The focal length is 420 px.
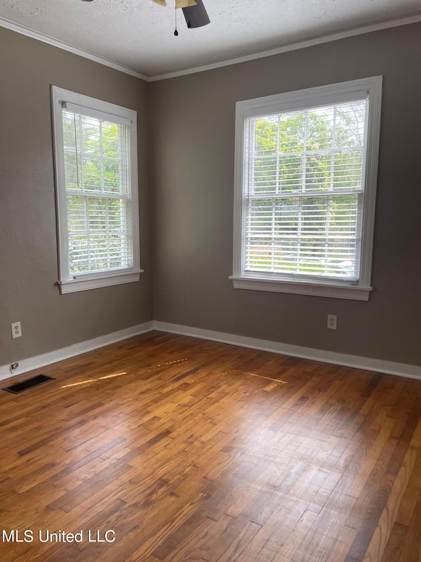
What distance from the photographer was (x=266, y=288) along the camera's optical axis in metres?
3.92

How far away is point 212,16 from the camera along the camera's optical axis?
3.05 meters

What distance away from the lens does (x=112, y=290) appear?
4211mm

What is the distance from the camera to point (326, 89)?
3416 millimetres

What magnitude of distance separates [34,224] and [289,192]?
2178 millimetres

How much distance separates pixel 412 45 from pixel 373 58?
0.89 feet

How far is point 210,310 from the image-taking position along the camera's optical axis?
4324mm

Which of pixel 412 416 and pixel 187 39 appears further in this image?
pixel 187 39

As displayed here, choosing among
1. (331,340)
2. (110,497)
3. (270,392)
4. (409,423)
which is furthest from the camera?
(331,340)

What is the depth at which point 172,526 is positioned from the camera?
1.71 m

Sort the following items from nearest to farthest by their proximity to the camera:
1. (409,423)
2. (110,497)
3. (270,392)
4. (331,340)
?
(110,497)
(409,423)
(270,392)
(331,340)

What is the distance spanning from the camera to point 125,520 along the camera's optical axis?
1741mm

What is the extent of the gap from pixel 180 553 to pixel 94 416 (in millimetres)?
1293

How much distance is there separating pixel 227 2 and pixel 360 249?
206cm

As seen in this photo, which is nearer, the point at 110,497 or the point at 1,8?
the point at 110,497

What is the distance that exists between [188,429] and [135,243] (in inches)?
94.0

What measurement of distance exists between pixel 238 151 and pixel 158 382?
7.27 ft

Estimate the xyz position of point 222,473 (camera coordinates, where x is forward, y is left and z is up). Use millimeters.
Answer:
(2074, -57, -954)

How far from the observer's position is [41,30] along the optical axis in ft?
10.7

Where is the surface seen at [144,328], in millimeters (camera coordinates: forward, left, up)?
(4664, 738, -529)

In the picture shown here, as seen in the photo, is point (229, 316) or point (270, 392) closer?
point (270, 392)

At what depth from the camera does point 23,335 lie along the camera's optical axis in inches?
134

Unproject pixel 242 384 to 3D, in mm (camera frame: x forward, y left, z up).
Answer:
(3193, -244, -790)
